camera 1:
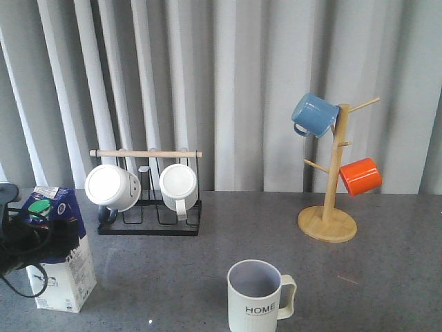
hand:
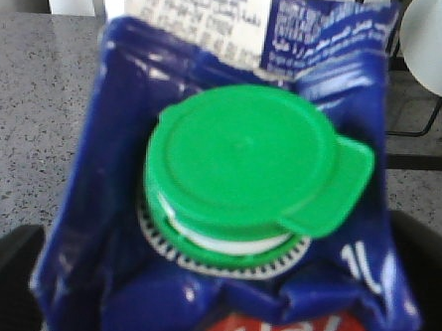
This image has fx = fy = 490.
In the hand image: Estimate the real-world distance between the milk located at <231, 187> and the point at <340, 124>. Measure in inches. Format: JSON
{"estimate_in": 1.1}
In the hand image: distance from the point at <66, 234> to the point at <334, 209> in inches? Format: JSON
{"estimate_in": 1.5}
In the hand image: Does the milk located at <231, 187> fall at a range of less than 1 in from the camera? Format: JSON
{"estimate": false}
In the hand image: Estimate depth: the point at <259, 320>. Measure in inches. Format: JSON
{"estimate_in": 3.1}
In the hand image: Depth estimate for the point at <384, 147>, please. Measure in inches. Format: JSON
{"estimate_in": 3.2}
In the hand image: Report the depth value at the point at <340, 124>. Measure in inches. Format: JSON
{"estimate_in": 3.4}
